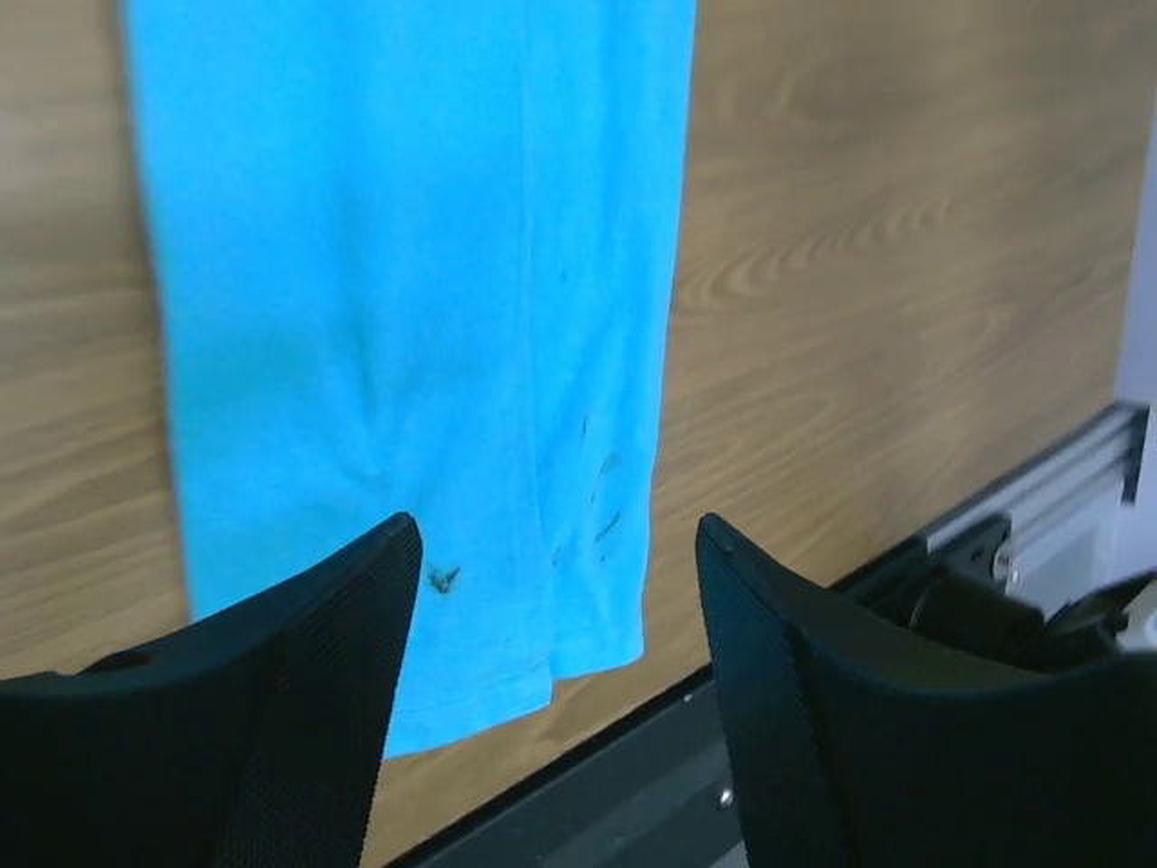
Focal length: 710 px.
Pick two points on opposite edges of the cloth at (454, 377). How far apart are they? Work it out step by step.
True span ≈ 17.3 cm
Endpoints: (167, 377), (660, 377)
Span in pixels = 660 − 167 = 493 px
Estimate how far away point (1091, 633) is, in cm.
34.2
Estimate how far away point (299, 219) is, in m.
0.20
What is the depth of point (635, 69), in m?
0.25
